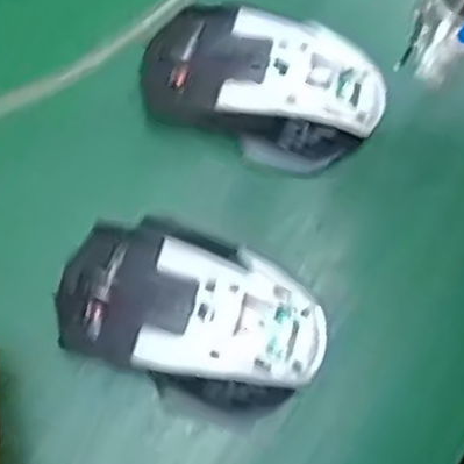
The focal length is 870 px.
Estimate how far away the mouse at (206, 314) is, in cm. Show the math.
Endpoints: (65, 263), (324, 358)
Physical size ≈ 12.1 cm
Size in the image = sqrt((324 - 65)^2 + (358 - 263)^2) = 276 px
Distance = focal length * physical size / size in the image = 870 * 12.1 / 276 = 38.1 cm
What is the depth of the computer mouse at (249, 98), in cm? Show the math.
Endpoints: (151, 38), (374, 130)
Physical size ≈ 11.7 cm
Size in the image = sqrt((374 - 151)^2 + (130 - 38)^2) = 241 px
Distance = focal length * physical size / size in the image = 870 * 11.7 / 241 = 42.2 cm
